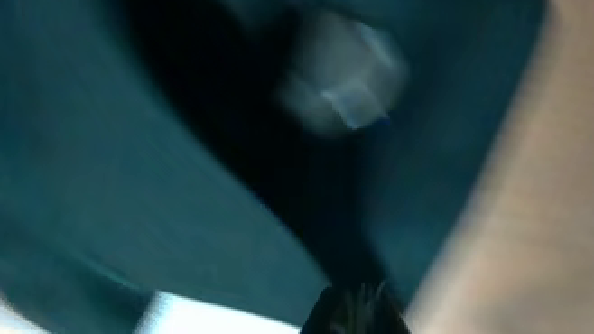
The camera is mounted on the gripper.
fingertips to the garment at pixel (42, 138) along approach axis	12 cm
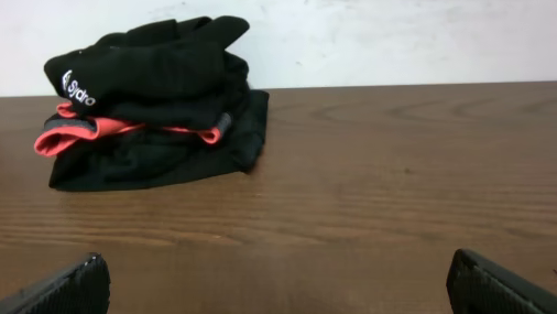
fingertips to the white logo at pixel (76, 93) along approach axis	25 cm
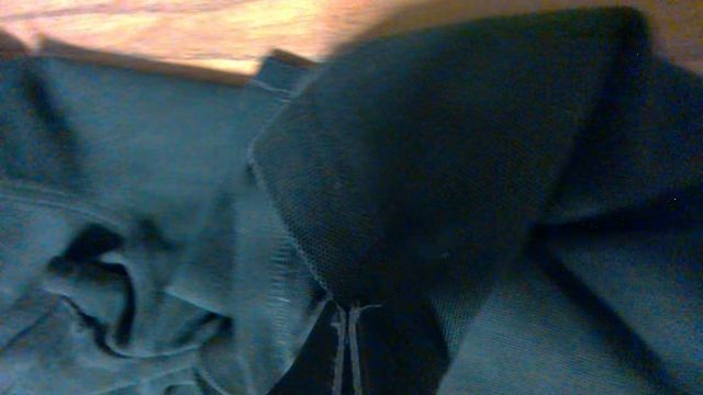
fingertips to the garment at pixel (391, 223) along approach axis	3 cm
